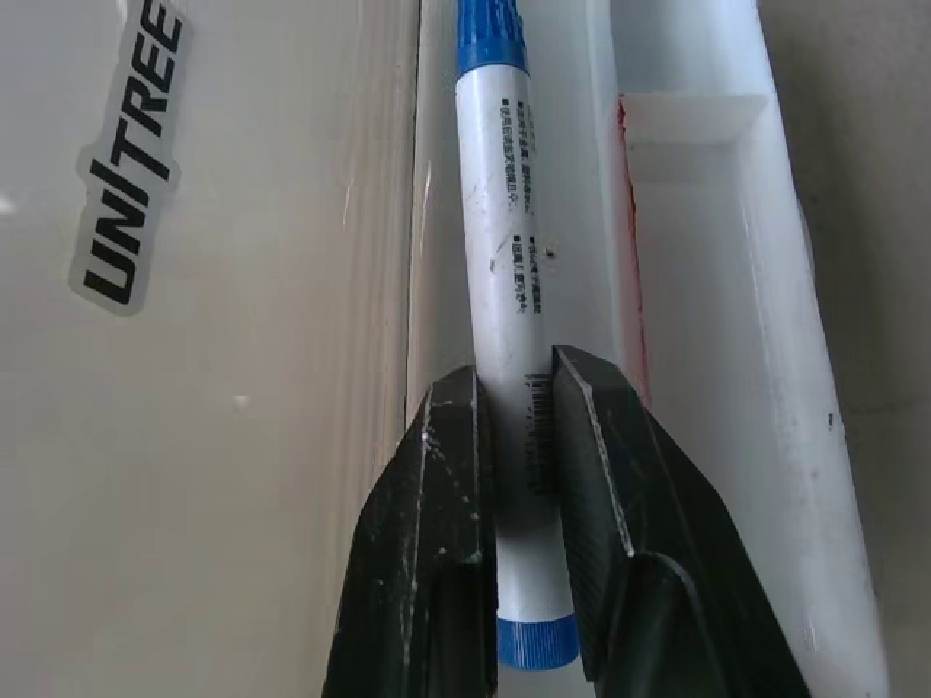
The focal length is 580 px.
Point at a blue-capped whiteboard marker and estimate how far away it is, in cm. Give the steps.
Pixel: (538, 639)
Endpoints: (474, 337), (542, 332)
Span in the image = sqrt((542 - 474)**2 + (337 - 332)**2) = 68 px
Real span ~ 1.1 cm
Distance = focal length * real span / span in the image = 580 * 1.1 / 68 = 9.4 cm
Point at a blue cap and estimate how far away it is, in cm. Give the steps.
Pixel: (489, 22)
Endpoints: (458, 38), (522, 34)
Span in the image = sqrt((522 - 458)**2 + (38 - 34)**2) = 64 px
Real span ~ 1.2 cm
Distance = focal length * real span / span in the image = 580 * 1.2 / 64 = 10.9 cm
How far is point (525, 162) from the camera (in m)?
0.100
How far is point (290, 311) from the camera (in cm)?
10.6
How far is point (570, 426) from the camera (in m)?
0.083
